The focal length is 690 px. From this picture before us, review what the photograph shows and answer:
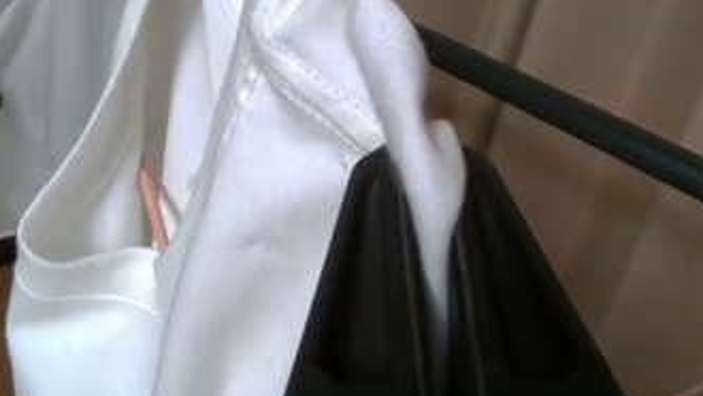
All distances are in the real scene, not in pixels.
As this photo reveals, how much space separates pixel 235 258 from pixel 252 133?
0.089 feet

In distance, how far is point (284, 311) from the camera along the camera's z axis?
14.9cm

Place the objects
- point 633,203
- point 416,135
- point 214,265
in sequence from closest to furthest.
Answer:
point 416,135, point 214,265, point 633,203

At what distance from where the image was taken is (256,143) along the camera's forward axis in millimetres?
146

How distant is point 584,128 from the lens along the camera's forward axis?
1.490 feet

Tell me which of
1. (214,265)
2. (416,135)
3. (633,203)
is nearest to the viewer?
(416,135)

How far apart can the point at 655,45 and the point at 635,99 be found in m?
0.053

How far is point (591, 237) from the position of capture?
28.86 inches

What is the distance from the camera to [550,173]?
0.736 meters

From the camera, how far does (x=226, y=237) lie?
0.151 m

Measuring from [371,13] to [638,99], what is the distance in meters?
0.619

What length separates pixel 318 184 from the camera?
5.47 inches

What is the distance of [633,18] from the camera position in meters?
0.657

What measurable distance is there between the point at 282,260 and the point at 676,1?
0.606 m

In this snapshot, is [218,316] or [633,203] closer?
[218,316]

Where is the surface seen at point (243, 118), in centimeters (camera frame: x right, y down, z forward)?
(-2.2, -1.7, 14.9)

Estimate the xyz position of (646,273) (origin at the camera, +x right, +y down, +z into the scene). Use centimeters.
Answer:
(29.7, 7.6, 68.4)

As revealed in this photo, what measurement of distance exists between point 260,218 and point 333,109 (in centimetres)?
3.0

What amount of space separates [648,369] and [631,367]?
0.057 feet

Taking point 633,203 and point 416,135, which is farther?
point 633,203

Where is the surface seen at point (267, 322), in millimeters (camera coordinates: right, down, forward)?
(-18, 27, 150)

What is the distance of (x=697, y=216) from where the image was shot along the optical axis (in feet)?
2.105
